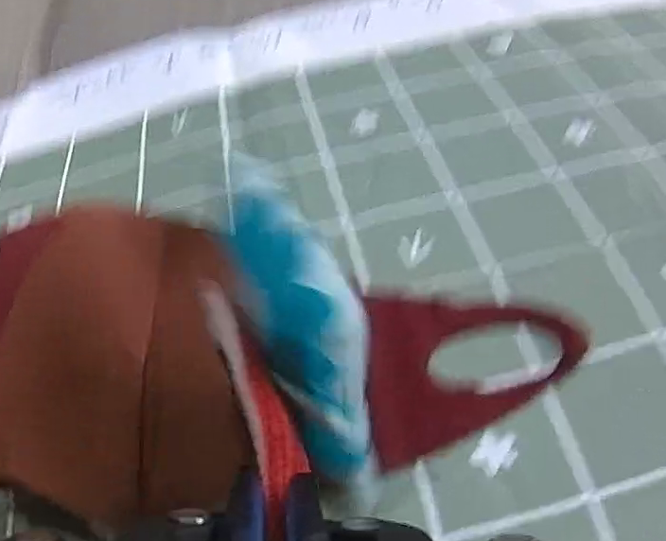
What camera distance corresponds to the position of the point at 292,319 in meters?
0.150

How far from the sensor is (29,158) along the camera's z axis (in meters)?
0.386

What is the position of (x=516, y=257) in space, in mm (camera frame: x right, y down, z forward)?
(68, -5, 258)

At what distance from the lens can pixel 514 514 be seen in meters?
0.187

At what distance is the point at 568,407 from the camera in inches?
8.20

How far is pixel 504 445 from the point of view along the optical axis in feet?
0.669

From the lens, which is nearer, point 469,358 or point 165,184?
point 469,358

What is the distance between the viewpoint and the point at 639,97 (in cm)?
31.8

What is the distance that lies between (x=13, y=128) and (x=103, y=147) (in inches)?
3.80

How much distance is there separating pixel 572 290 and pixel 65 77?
379 millimetres

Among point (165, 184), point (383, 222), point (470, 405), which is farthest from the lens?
point (165, 184)

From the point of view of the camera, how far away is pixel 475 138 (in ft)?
1.032

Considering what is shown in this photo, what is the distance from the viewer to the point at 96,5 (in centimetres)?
56.6

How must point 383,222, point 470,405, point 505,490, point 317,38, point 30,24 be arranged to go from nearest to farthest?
point 505,490 < point 470,405 < point 383,222 < point 317,38 < point 30,24

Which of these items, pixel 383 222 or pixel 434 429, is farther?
pixel 383 222

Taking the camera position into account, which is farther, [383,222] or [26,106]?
[26,106]

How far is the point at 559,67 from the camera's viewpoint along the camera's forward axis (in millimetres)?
349

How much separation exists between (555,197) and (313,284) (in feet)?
0.530

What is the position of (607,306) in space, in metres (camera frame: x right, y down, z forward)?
(0.095, 0.011, 0.233)

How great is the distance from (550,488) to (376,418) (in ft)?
0.191

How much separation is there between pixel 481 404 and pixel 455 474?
0.026 m

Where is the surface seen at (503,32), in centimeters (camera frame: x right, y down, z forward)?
(9.9, -13.7, 38.6)

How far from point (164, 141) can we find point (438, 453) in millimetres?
234
